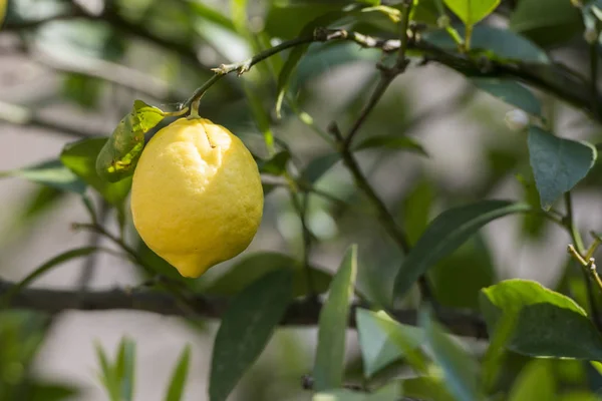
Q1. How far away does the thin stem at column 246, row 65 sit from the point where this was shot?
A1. about 72.4 centimetres

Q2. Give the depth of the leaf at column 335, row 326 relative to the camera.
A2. about 69.8 centimetres

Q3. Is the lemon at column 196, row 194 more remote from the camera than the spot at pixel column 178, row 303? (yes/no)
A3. no

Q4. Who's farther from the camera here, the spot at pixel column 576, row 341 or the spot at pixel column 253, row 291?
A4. the spot at pixel column 253, row 291

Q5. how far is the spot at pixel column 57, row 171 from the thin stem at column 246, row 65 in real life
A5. about 26.0 centimetres

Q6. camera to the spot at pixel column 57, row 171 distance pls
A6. about 93.6 centimetres

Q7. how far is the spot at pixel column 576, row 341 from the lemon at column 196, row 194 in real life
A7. about 22.7 centimetres

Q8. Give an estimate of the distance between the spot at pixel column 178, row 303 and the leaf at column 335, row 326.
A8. about 27.5 centimetres

